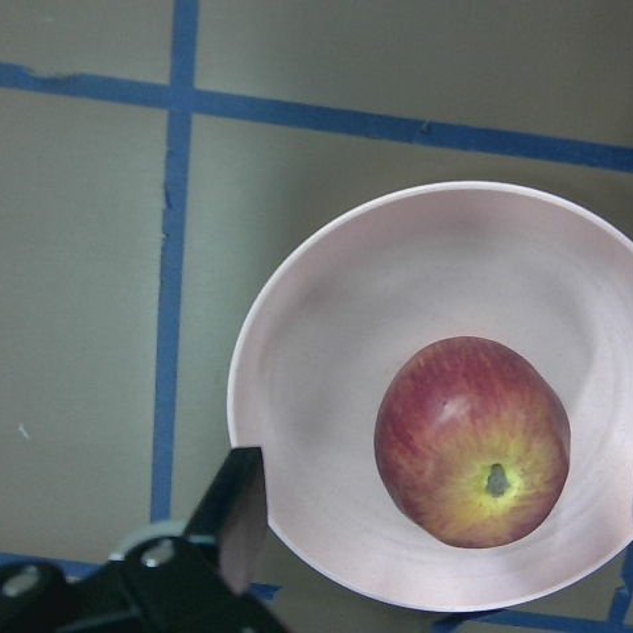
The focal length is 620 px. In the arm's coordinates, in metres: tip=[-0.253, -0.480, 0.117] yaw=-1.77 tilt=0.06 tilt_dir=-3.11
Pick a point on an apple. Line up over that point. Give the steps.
Apple: pixel (470, 422)
Spot straight below the gripper: (435, 365)
Gap right in the picture ≈ 0.011 m
Gap up in the picture ≈ -0.012 m
Picture right, in the arm's axes = (cos(yaw), sin(yaw)) = (cos(-1.77), sin(-1.77)) = (-0.198, -0.980)
Picture up, in the arm's axes = (-sin(yaw), cos(yaw)) = (0.980, -0.198)
Move = gap right × picture right + gap up × picture up = 0.011 × (-0.198, -0.980) + (-0.012) × (0.980, -0.198) = (-0.014, -0.008) m
Goal = tip + move = (-0.253, -0.480) + (-0.014, -0.008) = (-0.267, -0.488) m
Distance to move = √((-0.014)² + (-0.008)²) = 0.016 m
Lined up to begin with (within 0.02 m)? 0.016 < 0.02, so yes
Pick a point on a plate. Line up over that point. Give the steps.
Plate: pixel (508, 264)
Spot straight below the gripper: (435, 365)
Gap right in the picture ≈ 0.033 m
Gap up in the picture ≈ 0.030 m
Picture right, in the arm's axes = (cos(yaw), sin(yaw)) = (cos(-1.77), sin(-1.77)) = (-0.198, -0.980)
Picture up, in the arm's axes = (-sin(yaw), cos(yaw)) = (0.980, -0.198)
Move = gap right × picture right + gap up × picture up = 0.033 × (-0.198, -0.980) + 0.030 × (0.980, -0.198) = (0.023, -0.038) m
Goal = tip + move = (-0.253, -0.480) + (0.023, -0.038) = (-0.230, -0.518) m
Distance to move = √(0.023² + (-0.038)²) = 0.044 m
Lined up to begin with (within 0.02 m)? 0.044 ≥ 0.02, so no
